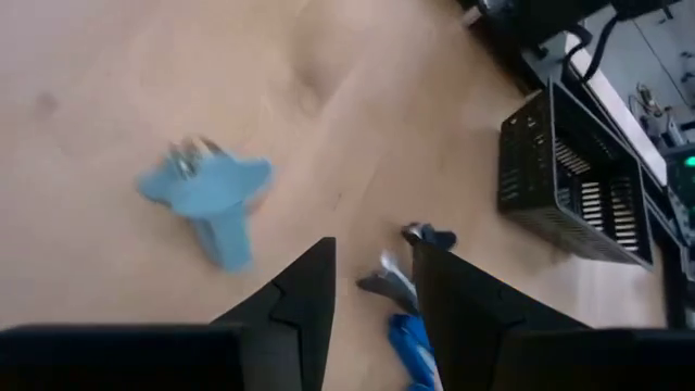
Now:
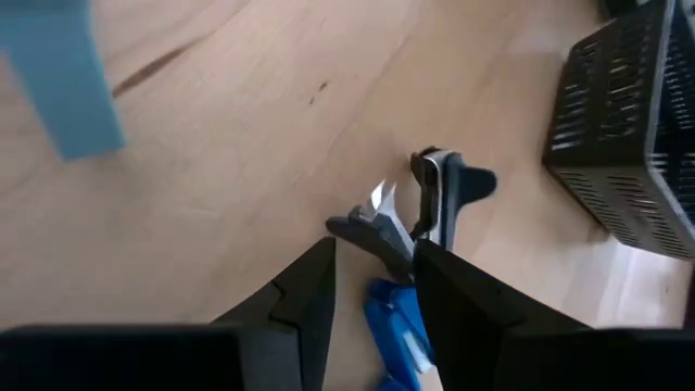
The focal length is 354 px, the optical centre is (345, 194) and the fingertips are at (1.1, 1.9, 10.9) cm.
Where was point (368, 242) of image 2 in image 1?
[385, 291]
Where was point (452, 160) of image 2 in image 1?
[427, 228]
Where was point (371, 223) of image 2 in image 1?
[385, 278]
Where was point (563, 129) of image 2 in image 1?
[506, 184]
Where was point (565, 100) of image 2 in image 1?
[504, 162]
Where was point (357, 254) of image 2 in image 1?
[378, 299]
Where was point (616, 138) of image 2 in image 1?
[538, 188]
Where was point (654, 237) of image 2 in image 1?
[596, 250]
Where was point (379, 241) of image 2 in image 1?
[392, 290]
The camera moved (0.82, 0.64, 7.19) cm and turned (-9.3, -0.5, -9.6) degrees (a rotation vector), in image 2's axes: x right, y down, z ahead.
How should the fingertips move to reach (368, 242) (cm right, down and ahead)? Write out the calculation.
Same point in image 1: (385, 291)
Lens distortion: small
With the camera's turn undone = (385, 291) rotated by (9.3, 0.5, 9.6) degrees = (375, 237)
Shift in x = 375 - 368 = 7 px, too small to triangulate
Depth by eye ~ 11.7 cm
Right of the camera = (x - centre x) * depth / focal length = (368 - 345) * 11.7 / 354 = 0.8 cm
Down from the camera = (y - centre y) * depth / focal length = (242 - 194) * 11.7 / 354 = 1.6 cm
From the fingertips = (right, down, depth) - fingertips = (0.8, 1.6, 11.7) - (1.1, 1.9, 10.9) = (-0.3, -0.3, 0.8) cm
Is that point where the fingertips would close? maybe
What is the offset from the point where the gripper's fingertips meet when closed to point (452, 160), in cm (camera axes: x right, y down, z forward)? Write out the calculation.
Same point in image 1: (427, 228)
Lens distortion: small
With the camera's turn undone = (427, 228) rotated by (9.3, 0.5, 9.6) degrees = (428, 184)
Shift in x = 428 - 452 = -24 px
Pixels from centre = 428 - 345 = 83 px
Depth = (focal length * move right - pixels from centre * move ahead) / shift = (354 * 0.82 - 83 * 7.19) / (-24) = (290.28 - 596.77) / (-24) = -306.49 / (-24) = 12.8 cm
Right of the camera = (x - centre x) * depth / focal length = (452 - 345) * 12.8 / 354 = 3.9 cm
Down from the camera = (y - centre y) * depth / focal length = (160 - 194) * 12.8 / 354 = -1.2 cm
From the fingertips = (right, down, depth) - fingertips = (3.9, -1.2, 12.8) - (1.1, 1.9, 10.9) = (2.8, -3.1, 1.9) cm
Is that point where the fingertips would close? no
